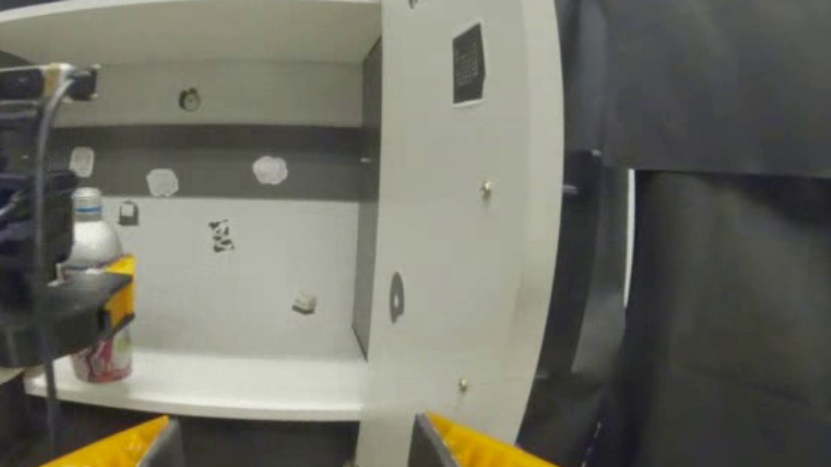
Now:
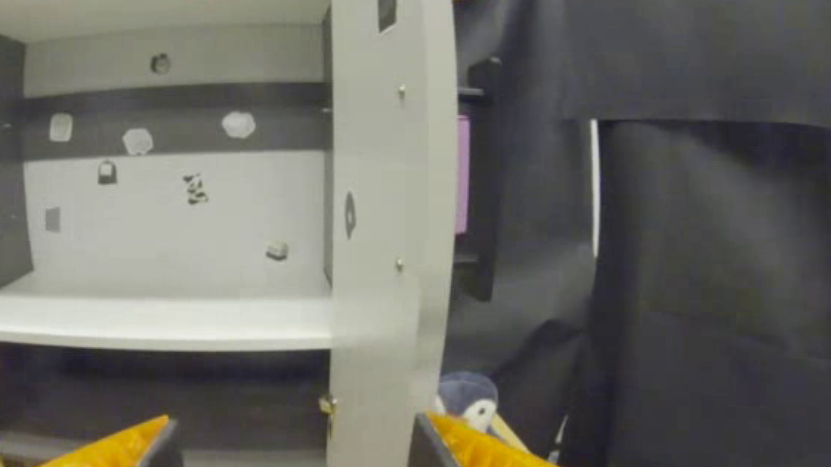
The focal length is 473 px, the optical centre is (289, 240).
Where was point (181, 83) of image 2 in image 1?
[211, 122]
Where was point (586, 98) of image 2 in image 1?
[625, 145]
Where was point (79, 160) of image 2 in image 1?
[99, 199]
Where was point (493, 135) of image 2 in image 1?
moved
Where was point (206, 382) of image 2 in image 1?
[222, 432]
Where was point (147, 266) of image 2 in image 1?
[166, 313]
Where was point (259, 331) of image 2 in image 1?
[285, 400]
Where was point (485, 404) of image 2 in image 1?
out of view
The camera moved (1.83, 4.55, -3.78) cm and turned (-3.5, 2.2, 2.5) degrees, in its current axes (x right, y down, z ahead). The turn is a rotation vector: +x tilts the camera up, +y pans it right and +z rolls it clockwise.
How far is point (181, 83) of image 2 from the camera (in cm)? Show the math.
Same point in image 1: (211, 122)
Lens distortion: too large to triangulate
Estimated depth ≈ 70.1 cm
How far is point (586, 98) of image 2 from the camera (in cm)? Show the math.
Same point in image 1: (625, 145)
Lens distortion: too large to triangulate
Estimated depth ≈ 86.4 cm
